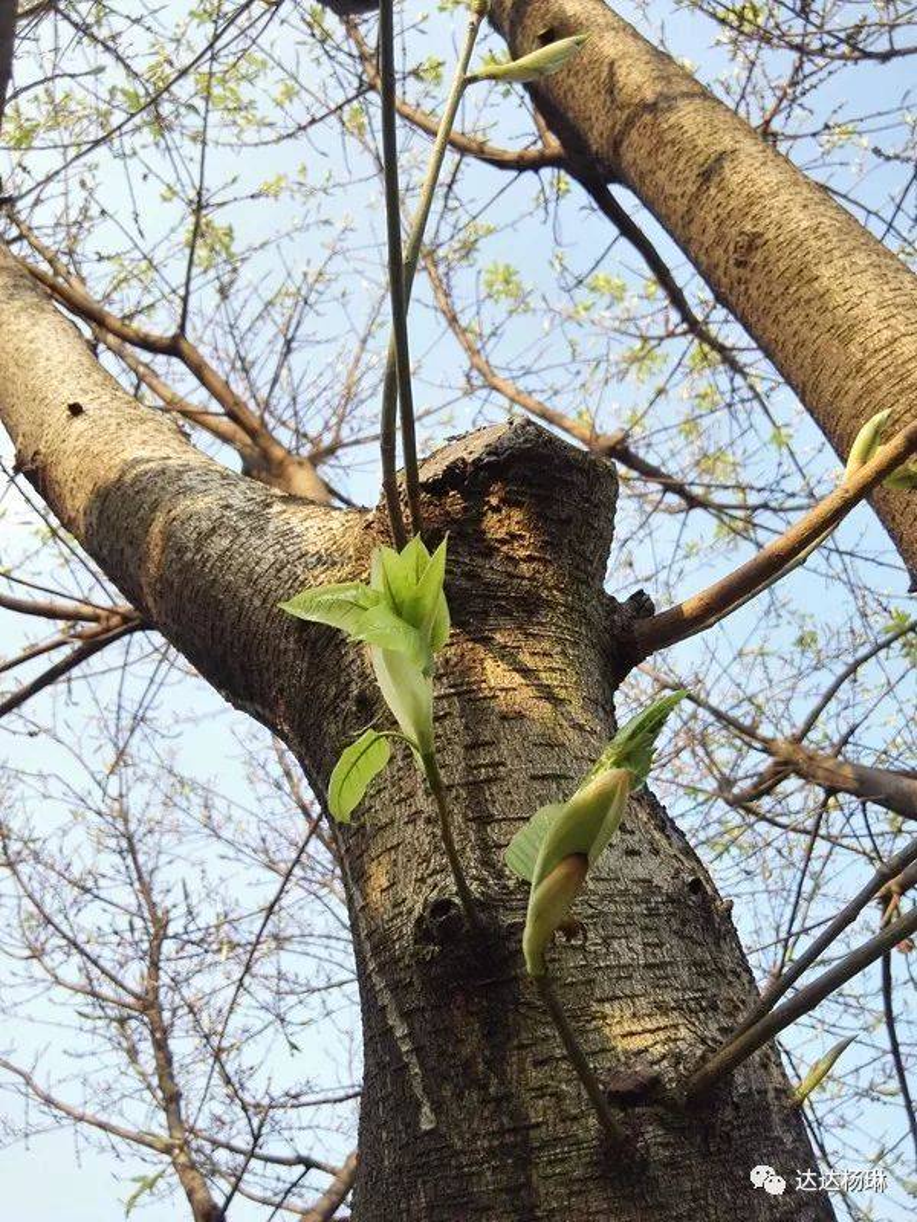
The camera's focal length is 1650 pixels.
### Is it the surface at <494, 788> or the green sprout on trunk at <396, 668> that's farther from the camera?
The surface at <494, 788>

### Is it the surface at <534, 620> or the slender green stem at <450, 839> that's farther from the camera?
The surface at <534, 620>

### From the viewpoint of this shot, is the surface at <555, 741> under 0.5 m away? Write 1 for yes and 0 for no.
0

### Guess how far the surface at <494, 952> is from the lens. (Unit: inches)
29.3 in

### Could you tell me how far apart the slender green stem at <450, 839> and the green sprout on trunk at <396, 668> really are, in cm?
7.3 cm

